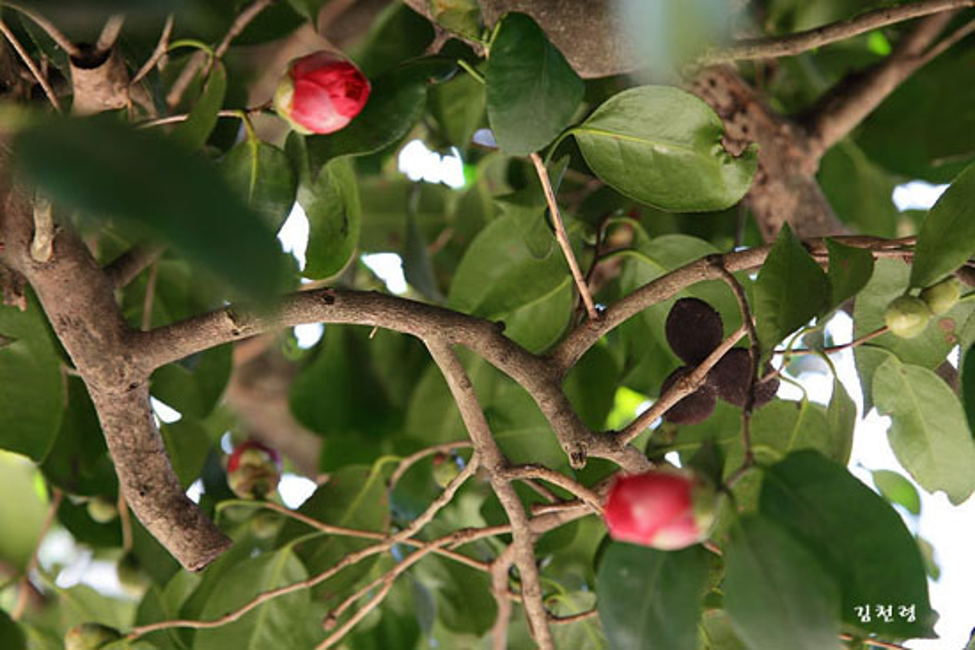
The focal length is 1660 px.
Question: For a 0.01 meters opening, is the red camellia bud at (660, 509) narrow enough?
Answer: No.

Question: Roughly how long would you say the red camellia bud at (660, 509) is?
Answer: 0.033 meters.

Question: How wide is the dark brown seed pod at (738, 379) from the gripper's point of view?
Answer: 0.017 meters.

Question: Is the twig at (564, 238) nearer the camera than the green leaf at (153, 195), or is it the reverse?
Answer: The green leaf.

